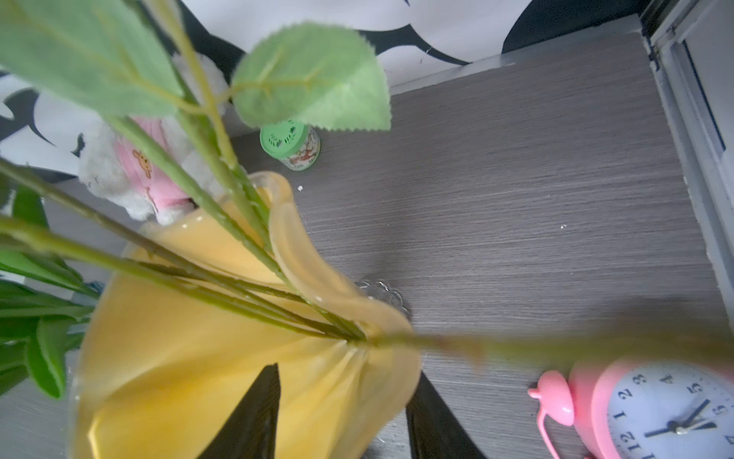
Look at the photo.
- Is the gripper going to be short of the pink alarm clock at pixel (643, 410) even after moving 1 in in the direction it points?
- Yes.
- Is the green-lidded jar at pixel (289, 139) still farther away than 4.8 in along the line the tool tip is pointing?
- Yes.
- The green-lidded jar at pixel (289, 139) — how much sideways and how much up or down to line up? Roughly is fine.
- 3 in left; 2 in up.
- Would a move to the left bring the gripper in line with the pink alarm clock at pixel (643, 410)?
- No.
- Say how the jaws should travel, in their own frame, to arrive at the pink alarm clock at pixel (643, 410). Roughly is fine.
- 8 in right; 4 in down; 2 in forward.
